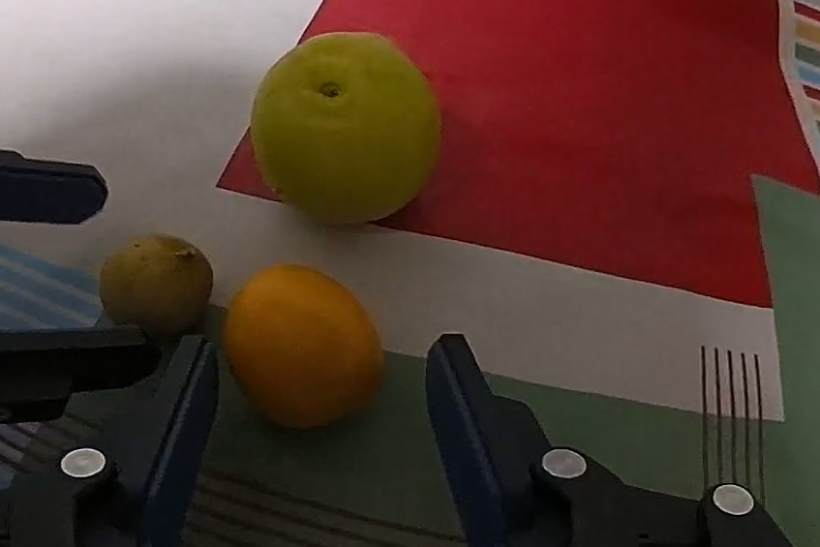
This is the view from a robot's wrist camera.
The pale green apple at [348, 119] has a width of 5cm.
